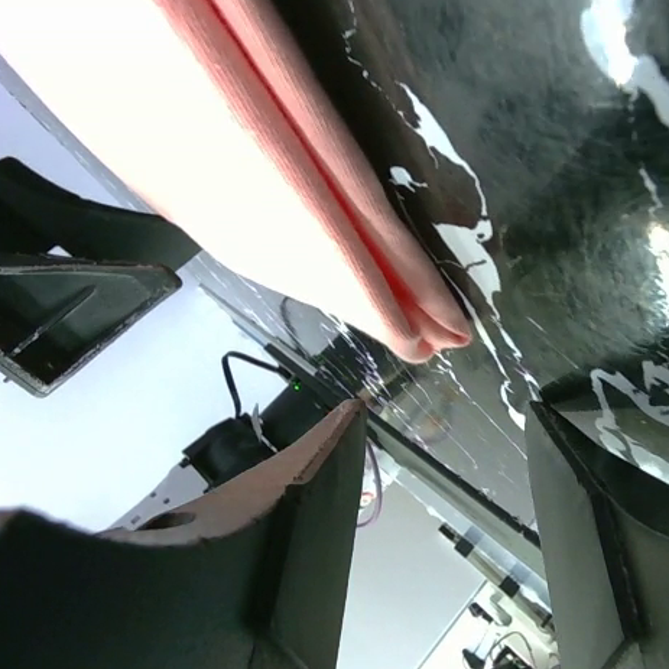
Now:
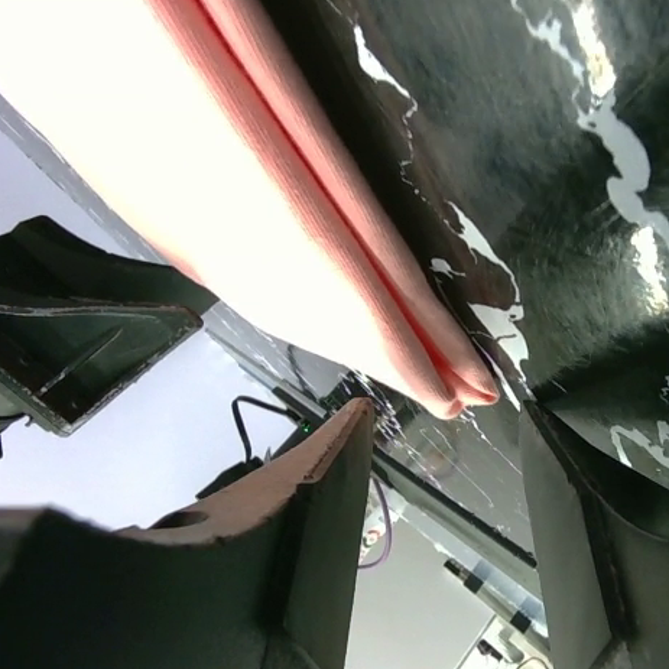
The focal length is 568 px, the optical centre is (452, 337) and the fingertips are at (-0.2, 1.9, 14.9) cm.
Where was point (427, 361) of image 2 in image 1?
[390, 295]
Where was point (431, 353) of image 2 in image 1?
[393, 284]
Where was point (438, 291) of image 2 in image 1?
[401, 210]
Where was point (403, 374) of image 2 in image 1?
[372, 315]
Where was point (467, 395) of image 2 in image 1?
[435, 334]
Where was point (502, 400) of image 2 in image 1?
[475, 343]
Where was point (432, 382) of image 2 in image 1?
[396, 319]
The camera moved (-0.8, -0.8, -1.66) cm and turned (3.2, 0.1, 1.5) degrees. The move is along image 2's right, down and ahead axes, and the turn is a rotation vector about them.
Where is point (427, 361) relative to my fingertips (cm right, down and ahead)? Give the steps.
Same point in image 1: (390, 295)
Lens distortion: small
With the camera's turn undone = (390, 295) rotated by (-3.2, -0.1, -1.5) degrees = (388, 328)
Shift in x = 388 − 427 = -39 px
Pixels from centre = 388 − 452 = -64 px
Depth = (focal length × move right − pixels from centre × move ahead) / shift = (568 × (-0.8) − (-64) × (-1.66)) / (-39) = (-454.4 − 106.24) / (-39) = -560.64 / (-39) = 14.4 cm
Right of the camera = (x − centre x) × depth / focal length = (427 − 452) × 14.4 / 568 = -0.6 cm
Down from the camera = (y − centre y) × depth / focal length = (361 − 337) × 14.4 / 568 = 0.6 cm
Offset = (right, down, depth) − fingertips = (-0.6, 0.6, 14.4) − (-0.2, 1.9, 14.9) = (-0.4, -1.3, -0.5) cm
If I closed now, would that point be between the fingertips? maybe
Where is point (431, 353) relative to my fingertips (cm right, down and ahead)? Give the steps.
Same point in image 1: (393, 284)
Lens distortion: small
With the camera's turn undone = (393, 284) rotated by (-3.2, -0.1, -1.5) degrees = (391, 317)
Shift in x = 391 − 431 = -40 px
Pixels from centre = 391 − 452 = -61 px
Depth = (focal length × move right − pixels from centre × move ahead) / shift = (568 × (-0.8) − (-61) × (-1.66)) / (-40) = (-454.4 − 101.26) / (-40) = -555.66 / (-40) = 13.9 cm
Right of the camera = (x − centre x) × depth / focal length = (431 − 452) × 13.9 / 568 = -0.5 cm
Down from the camera = (y − centre y) × depth / focal length = (353 − 337) × 13.9 / 568 = 0.4 cm
Offset = (right, down, depth) − fingertips = (-0.5, 0.4, 13.9) − (-0.2, 1.9, 14.9) = (-0.3, -1.5, -1.0) cm
If I closed now, would that point be between the fingertips? maybe
